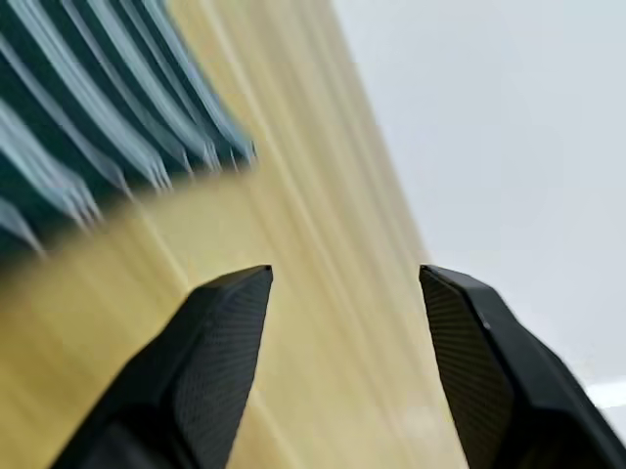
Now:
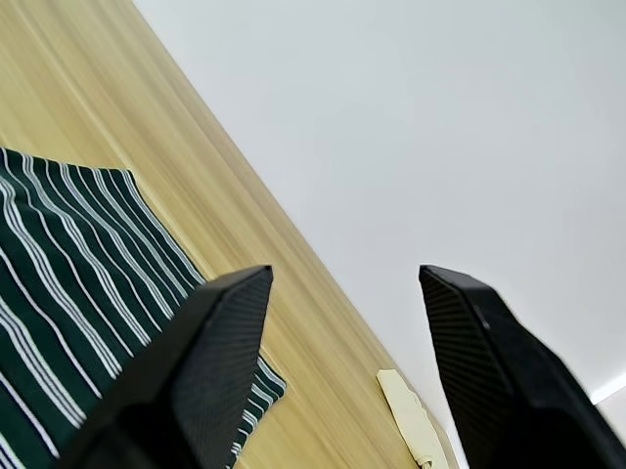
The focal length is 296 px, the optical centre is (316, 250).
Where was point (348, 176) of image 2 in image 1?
[496, 27]
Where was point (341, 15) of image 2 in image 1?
out of view
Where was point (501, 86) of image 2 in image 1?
out of view
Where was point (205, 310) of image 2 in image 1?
on the gripper
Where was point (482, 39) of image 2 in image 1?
out of view
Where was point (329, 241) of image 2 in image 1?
[430, 129]
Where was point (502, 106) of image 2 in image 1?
out of view
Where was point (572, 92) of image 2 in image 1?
out of view
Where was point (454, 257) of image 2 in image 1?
[603, 191]
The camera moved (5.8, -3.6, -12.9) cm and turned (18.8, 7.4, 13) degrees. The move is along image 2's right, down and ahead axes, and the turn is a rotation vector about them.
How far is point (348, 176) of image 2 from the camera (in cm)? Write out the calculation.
Same point in image 1: (496, 27)
Lens distortion: small
With the camera's turn undone = (496, 27) rotated by (-18.8, -7.4, -13) degrees = (390, 137)
Disparity in x = 390 - 348 = 42 px
Pixels from centre = 390 - 316 = 74 px
Depth = (focal length * move right - pixels from centre * move ahead) / disparity = (296 * 5.8 - 74 * (-12.9)) / 42 = (1716.8 - (-954.6)) / 42 = 2671.4 / 42 = 63.6 cm
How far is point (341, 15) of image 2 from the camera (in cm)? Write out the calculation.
Same point in image 1: out of view, so can't triangulate
Estimated depth ≈ 57.8 cm
